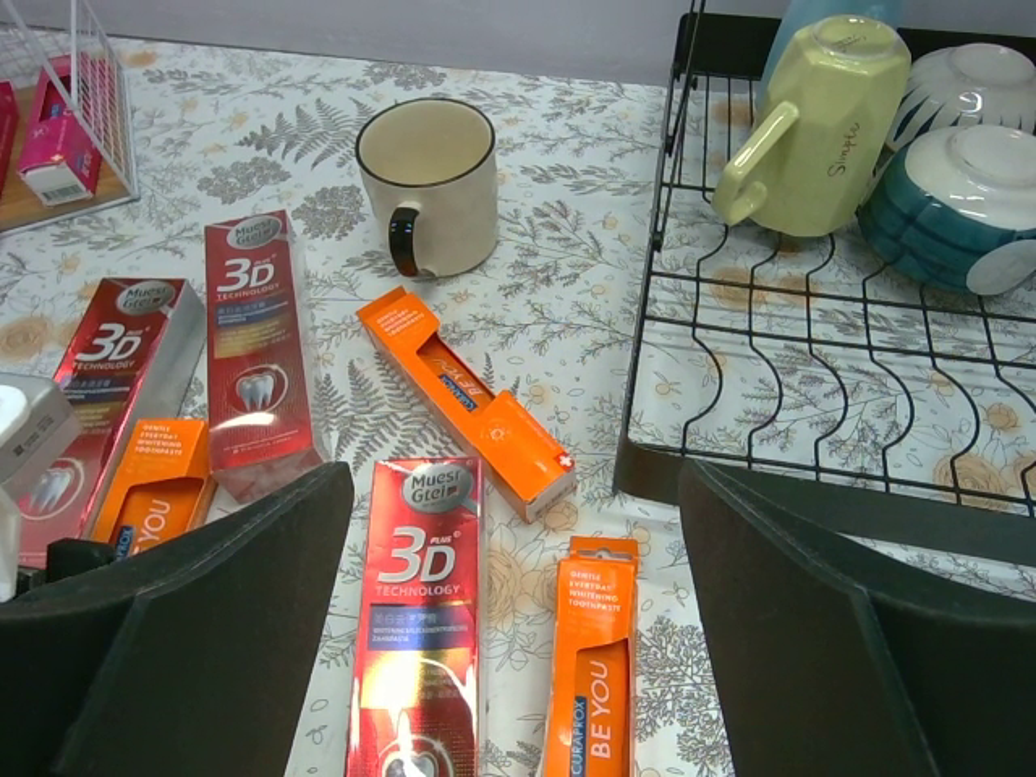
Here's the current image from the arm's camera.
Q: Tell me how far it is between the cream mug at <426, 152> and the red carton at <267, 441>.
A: Just about 8.7 in.
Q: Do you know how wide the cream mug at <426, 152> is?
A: Looks like 3.2 in.
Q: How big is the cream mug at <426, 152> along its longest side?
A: around 4.6 in
